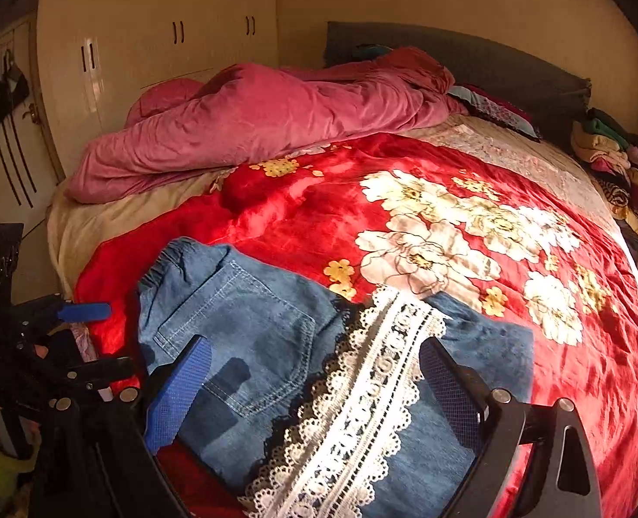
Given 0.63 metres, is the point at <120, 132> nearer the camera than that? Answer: Yes.
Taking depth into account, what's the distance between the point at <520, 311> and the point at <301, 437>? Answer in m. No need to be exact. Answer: 0.25
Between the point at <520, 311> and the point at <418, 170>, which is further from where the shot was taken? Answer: point at <418, 170>
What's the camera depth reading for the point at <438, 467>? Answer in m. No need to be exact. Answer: 0.13
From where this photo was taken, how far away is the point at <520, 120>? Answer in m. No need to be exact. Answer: 1.05
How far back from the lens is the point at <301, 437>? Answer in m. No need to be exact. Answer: 0.14
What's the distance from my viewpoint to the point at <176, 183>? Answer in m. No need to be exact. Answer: 0.49
